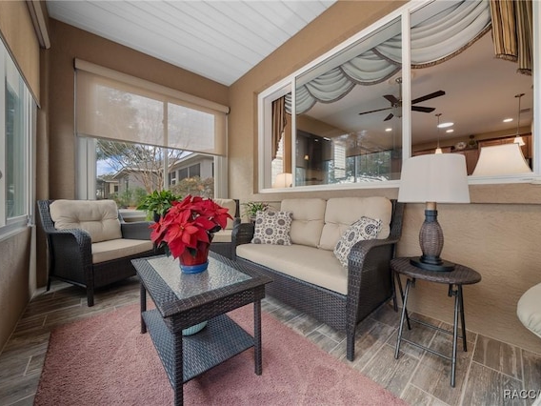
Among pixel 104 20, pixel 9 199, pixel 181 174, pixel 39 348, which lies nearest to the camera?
pixel 39 348

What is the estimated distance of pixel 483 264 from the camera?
1.54m

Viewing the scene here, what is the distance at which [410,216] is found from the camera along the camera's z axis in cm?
187

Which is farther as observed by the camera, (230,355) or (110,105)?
(110,105)

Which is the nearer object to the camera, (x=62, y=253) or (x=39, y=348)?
(x=39, y=348)

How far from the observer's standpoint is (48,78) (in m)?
2.40

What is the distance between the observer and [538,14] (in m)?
1.35

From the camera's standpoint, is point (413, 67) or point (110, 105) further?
point (110, 105)

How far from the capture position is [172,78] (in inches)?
131

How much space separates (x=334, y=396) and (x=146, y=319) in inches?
44.8

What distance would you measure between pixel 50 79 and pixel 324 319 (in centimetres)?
365

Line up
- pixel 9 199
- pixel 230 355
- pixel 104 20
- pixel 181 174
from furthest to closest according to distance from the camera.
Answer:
pixel 181 174 > pixel 104 20 > pixel 9 199 > pixel 230 355

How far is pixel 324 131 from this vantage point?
2.90m

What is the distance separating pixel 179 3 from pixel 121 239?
2.59 meters

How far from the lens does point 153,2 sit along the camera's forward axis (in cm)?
229

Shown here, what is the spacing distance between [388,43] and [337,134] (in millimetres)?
961

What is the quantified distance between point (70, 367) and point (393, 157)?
2.74 m

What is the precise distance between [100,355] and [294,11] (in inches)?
136

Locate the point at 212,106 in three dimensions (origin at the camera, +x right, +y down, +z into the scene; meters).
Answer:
(-0.95, -1.61, 3.69)

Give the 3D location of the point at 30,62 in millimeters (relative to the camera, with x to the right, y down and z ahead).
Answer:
(-2089, -1227, 1932)

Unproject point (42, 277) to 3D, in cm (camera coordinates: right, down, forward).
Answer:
(-239, 78, 232)

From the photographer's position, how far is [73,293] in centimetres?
216

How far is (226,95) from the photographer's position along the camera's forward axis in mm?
3940
